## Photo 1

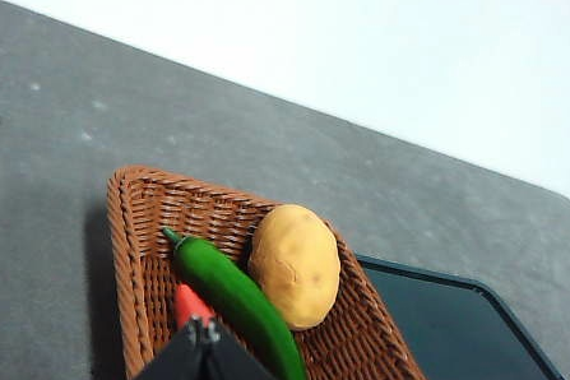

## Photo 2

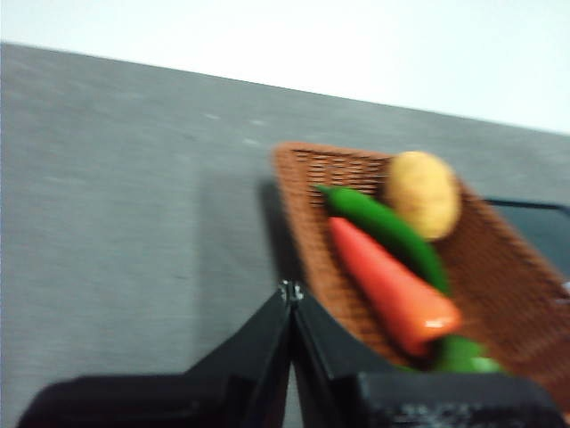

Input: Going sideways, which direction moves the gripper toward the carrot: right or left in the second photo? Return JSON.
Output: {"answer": "right"}
